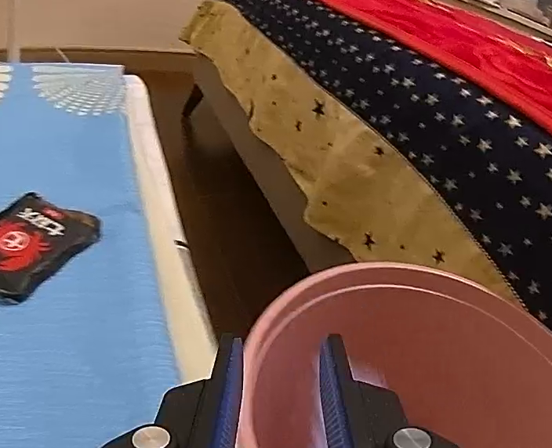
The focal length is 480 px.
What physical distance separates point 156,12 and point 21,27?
0.44 meters

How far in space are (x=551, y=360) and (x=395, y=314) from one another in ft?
0.41

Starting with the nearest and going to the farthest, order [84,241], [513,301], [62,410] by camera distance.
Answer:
[62,410] < [84,241] < [513,301]

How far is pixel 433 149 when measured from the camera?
16.33 inches

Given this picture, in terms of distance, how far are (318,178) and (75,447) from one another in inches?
17.15

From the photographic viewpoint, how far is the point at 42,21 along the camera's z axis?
1.29m

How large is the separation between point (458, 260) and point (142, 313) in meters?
0.27

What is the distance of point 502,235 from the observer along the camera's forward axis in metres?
0.35

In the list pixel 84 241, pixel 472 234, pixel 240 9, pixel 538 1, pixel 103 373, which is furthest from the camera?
pixel 538 1

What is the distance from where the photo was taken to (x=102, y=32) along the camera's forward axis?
55.02 inches

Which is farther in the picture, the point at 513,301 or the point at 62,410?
the point at 513,301

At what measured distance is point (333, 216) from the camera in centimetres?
54.5

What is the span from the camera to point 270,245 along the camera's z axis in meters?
0.97

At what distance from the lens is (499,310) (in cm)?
33.0

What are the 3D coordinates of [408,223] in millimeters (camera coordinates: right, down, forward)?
(124, -1, 440)

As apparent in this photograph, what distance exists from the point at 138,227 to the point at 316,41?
428 mm

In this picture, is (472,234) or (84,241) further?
(472,234)

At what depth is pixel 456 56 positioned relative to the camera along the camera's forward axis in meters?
0.44

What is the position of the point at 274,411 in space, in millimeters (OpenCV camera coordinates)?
(-1, 129, 314)

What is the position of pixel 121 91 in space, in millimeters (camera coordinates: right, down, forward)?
(-142, -122, 417)

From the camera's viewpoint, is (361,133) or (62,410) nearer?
(62,410)

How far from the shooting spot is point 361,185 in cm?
50.9

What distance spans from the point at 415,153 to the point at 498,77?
107 mm
